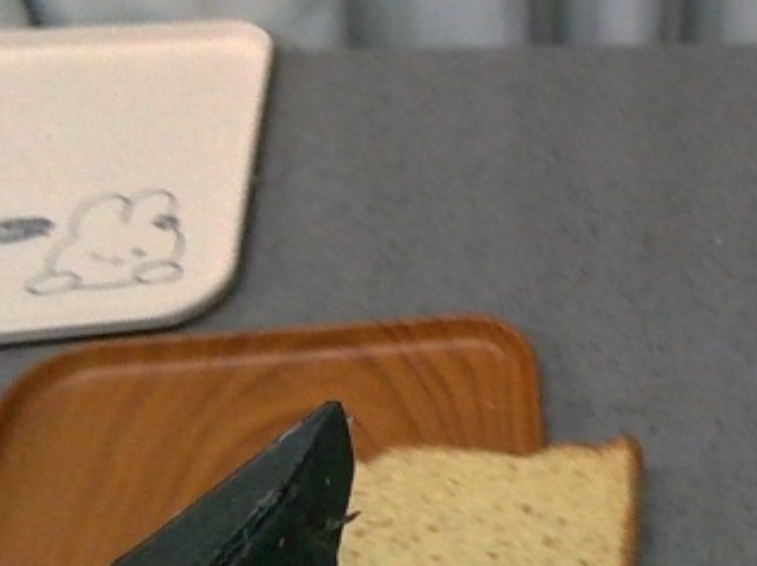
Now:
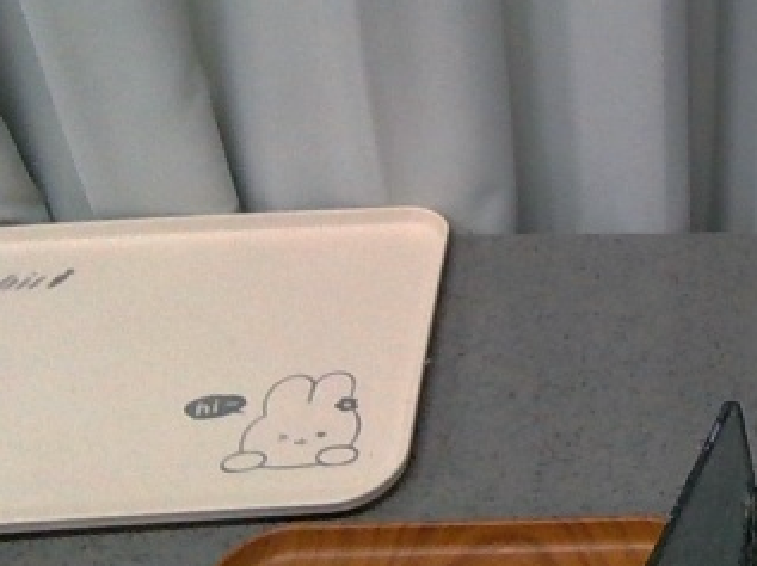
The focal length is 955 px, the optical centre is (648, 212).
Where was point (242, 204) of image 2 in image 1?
[32, 15]
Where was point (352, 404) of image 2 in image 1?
[172, 222]
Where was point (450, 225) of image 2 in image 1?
[273, 40]
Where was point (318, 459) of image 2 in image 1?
[138, 277]
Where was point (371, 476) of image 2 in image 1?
[195, 291]
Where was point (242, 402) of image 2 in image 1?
[48, 224]
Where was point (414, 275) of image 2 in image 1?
[236, 92]
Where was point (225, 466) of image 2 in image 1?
[34, 289]
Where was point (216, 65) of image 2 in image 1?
out of view
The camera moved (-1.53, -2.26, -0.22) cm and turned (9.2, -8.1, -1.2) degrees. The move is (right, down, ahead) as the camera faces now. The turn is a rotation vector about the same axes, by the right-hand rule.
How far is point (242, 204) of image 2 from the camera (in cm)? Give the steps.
Match in image 1: (32, 15)
Lens distortion: too large to triangulate
Depth ≈ 67.5 cm
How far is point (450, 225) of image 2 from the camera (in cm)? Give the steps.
Match in image 1: (273, 40)
Lens distortion: small
With the camera's turn undone = (273, 40) rotated by (-9.2, 8.1, 1.2) degrees = (428, 193)
Shift in y = 193 - 225 = -32 px
Pixels from centre = 193 - 212 = -19 px
Depth = (focal length × move down - pixels from centre × move ahead) / shift = (955 × (-2.26) - (-19) × (-0.22)) / (-32) = (-2158.3 - 4.18) / (-32) = -2162.48 / (-32) = 67.6 cm
